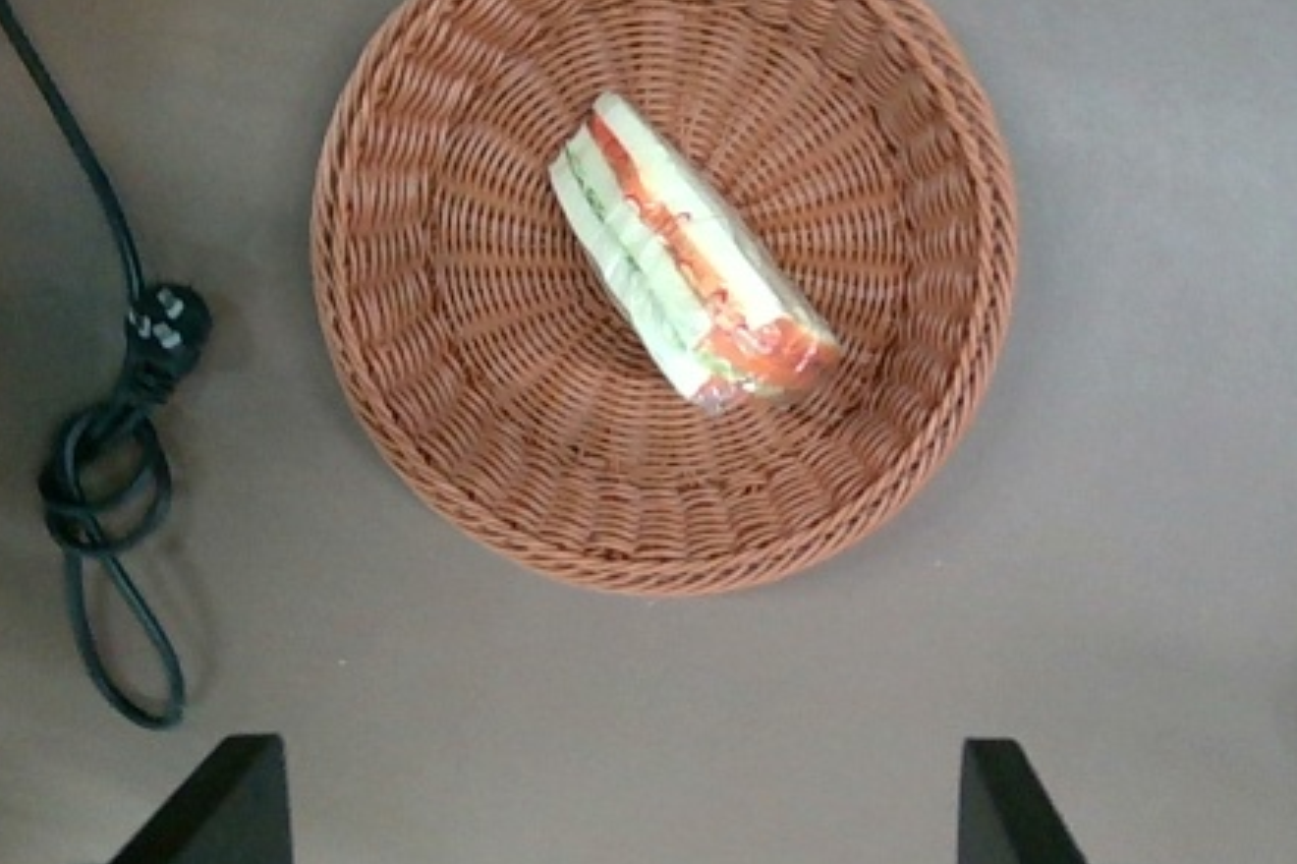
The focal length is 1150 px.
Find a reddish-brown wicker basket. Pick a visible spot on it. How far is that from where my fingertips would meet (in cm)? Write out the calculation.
Where the fingertips would meet: at (633, 753), depth ≈ 16.3 cm
Reddish-brown wicker basket: at (764, 45), depth ≈ 49.6 cm
Forward = object depth - fingertip depth = 49.6 - 16.3 = 33.3 cm
Right of the fingertips ≈ 3.2 cm
Down from the fingertips ≈ -20.0 cm
Total distance = √(forward² + right² + down²) = √(33.3² + 3.2² + (-20.0)²) = 39.0 cm
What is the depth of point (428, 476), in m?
0.497
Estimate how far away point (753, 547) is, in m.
0.503
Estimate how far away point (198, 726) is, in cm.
58.3
